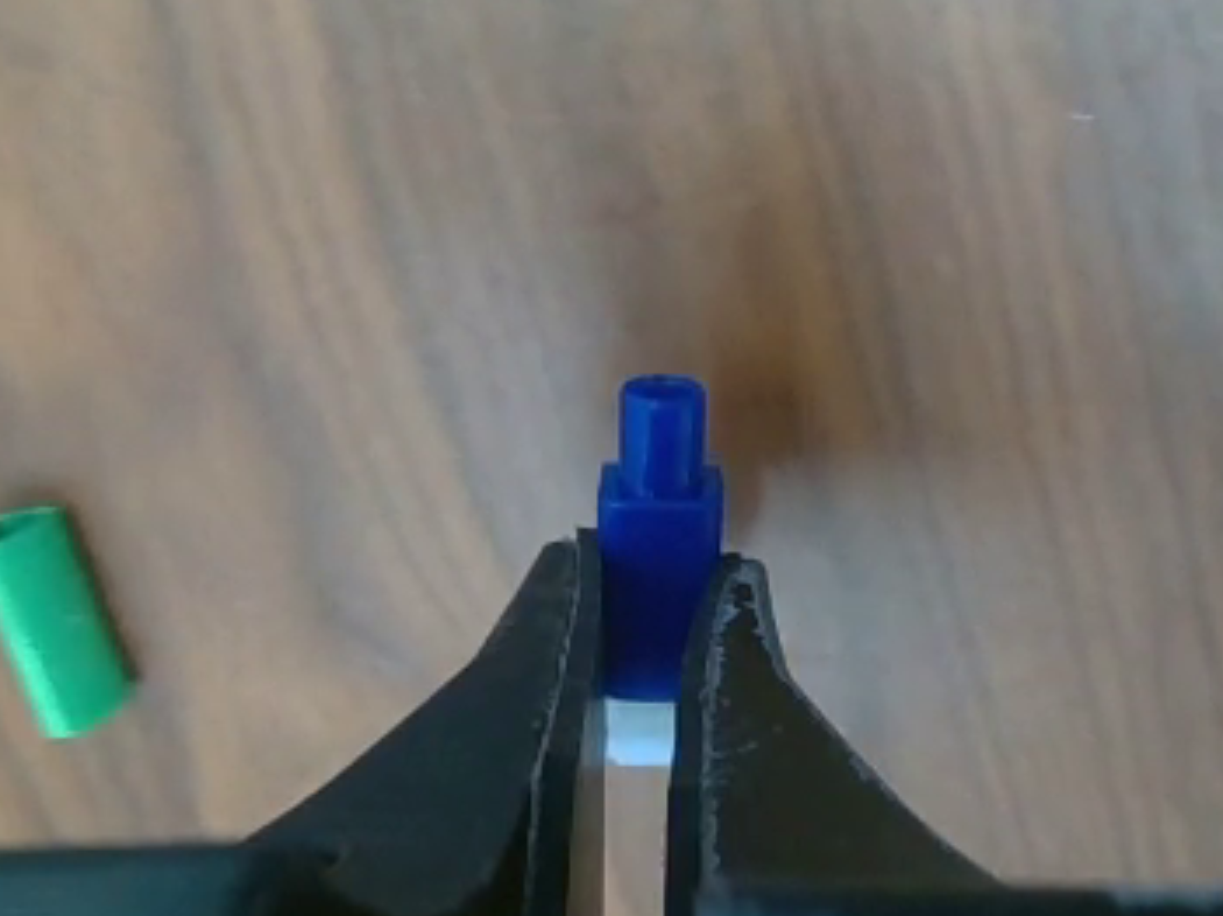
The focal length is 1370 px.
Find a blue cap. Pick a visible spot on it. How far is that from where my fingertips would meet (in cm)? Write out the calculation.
Where the fingertips would meet: at (656, 583), depth ≈ 14.8 cm
Blue cap: at (658, 487), depth ≈ 13.4 cm
Forward = object depth − fingertip depth = 13.4 − 14.8 = -1.4 cm
Right of the fingertips ≈ 0.1 cm
Down from the fingertips ≈ -1.2 cm
Distance = √(forward² + right² + down²) = √((-1.4)² + 0.1² + (-1.2)²) = 1.8 cm
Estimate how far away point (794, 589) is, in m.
0.17
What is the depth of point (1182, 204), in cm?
15.1
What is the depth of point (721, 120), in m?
0.15
